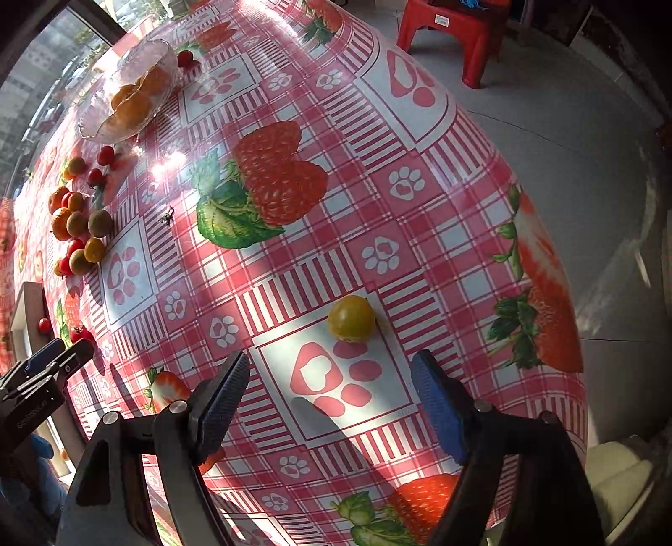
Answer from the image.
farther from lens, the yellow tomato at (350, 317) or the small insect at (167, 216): the small insect
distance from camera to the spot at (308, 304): 130 mm
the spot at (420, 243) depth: 119 mm
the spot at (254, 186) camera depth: 138 mm
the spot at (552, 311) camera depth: 81 mm
